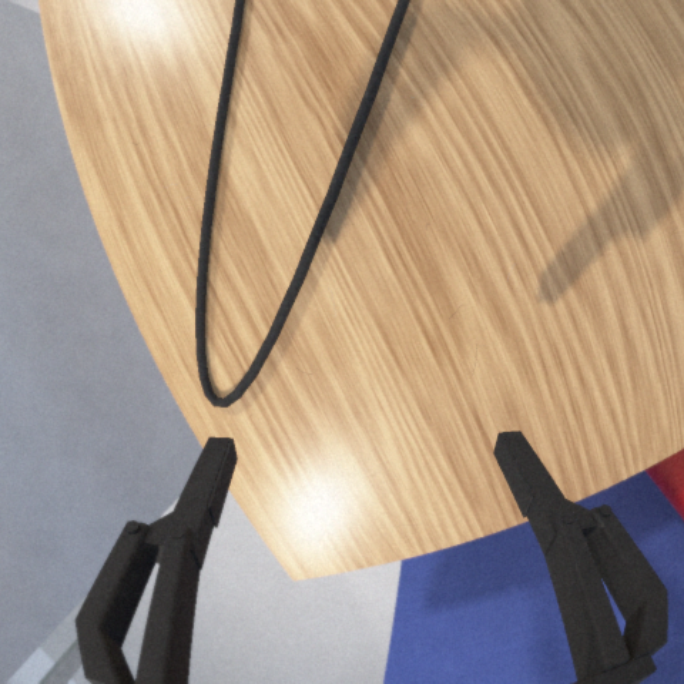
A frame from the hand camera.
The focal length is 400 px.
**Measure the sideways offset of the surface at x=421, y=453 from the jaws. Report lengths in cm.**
Right 3.4 centimeters.

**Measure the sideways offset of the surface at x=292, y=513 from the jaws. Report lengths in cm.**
Left 4.3 centimeters.

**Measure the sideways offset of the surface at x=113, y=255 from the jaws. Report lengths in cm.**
Left 15.8 centimeters.

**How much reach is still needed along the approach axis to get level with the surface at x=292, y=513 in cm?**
6.0 centimeters.

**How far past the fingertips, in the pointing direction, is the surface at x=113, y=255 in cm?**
11.5 centimeters.

